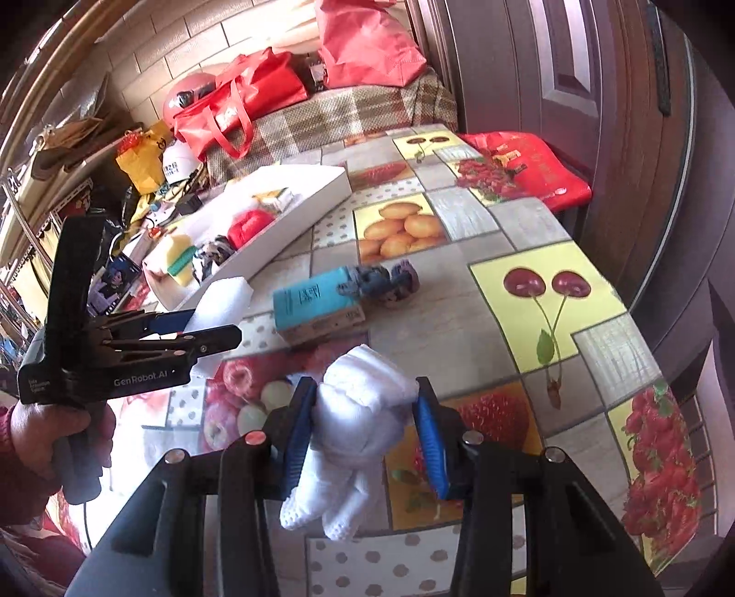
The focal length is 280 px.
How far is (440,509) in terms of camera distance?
13.2cm

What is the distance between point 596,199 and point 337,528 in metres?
0.647

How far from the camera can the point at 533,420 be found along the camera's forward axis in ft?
0.485

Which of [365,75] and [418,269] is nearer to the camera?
[418,269]

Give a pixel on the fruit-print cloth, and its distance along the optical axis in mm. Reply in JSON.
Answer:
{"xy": [528, 257], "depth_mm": 231}

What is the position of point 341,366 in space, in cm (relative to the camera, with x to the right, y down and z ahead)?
(-0.9, 2.1, 10.6)

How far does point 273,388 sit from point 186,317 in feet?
0.329

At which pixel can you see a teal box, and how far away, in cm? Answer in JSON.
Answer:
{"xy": [317, 299], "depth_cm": 22.7}

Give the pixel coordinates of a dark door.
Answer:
(574,69)

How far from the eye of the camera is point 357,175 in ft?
1.401

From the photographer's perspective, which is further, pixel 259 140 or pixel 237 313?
pixel 259 140

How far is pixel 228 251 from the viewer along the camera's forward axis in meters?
0.299

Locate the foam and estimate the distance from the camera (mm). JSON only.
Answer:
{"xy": [225, 299], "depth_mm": 208}

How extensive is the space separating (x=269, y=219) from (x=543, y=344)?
0.313 m

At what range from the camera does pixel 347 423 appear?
3.56 inches

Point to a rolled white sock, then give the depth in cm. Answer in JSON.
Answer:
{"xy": [354, 432], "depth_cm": 9.0}

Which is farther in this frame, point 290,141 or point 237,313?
point 290,141

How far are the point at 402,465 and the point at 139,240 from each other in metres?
0.684

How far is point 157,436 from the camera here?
0.667ft

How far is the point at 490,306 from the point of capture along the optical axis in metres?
0.212

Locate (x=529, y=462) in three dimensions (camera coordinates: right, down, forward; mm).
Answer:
(48, 44, 63)

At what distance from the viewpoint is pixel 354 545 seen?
127mm

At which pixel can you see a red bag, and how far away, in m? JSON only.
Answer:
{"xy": [528, 166], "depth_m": 0.507}
